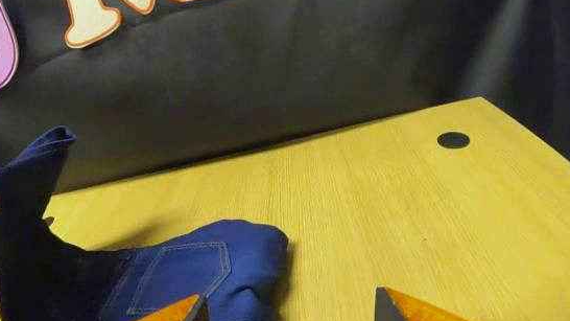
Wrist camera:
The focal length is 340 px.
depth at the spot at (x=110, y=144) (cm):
62.8
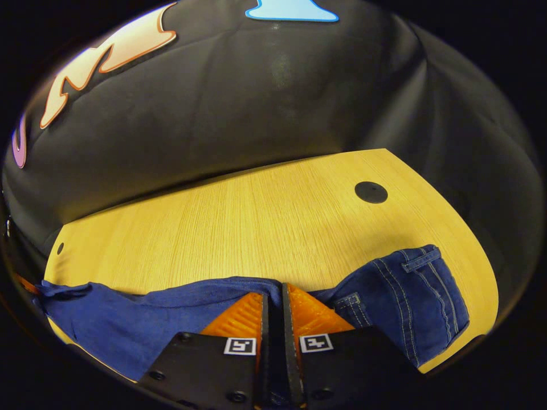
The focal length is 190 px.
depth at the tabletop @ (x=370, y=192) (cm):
28.3
